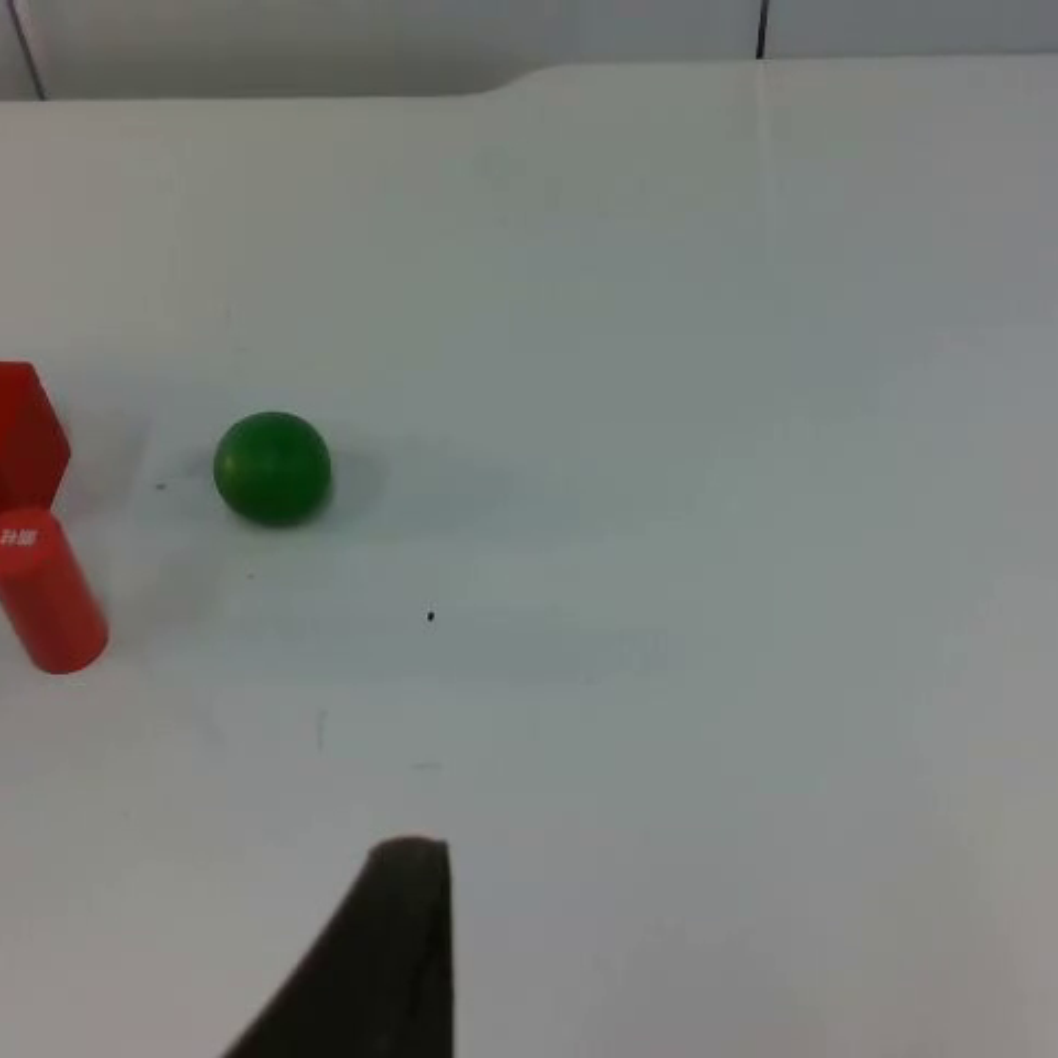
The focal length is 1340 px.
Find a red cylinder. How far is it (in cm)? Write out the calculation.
Location: (27, 560)
Endpoints: (4, 609), (79, 572)
Span in pixels = √((79 − 4)² + (609 − 572)²) = 84 px
Actual span ≈ 2.7 cm
Distance = focal length × actual span / span in pixels = 1340 × 2.7 / 84 = 43.1 cm
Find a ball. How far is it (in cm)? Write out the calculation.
Location: (272, 457)
Endpoints: (214, 468), (331, 468)
Span in pixels = 331 − 214 = 117 px
Actual span ≈ 4.3 cm
Distance = focal length × actual span / span in pixels = 1340 × 4.3 / 117 = 49.2 cm
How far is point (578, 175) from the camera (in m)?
0.665
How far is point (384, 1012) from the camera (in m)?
0.083
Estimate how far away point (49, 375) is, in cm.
58.4
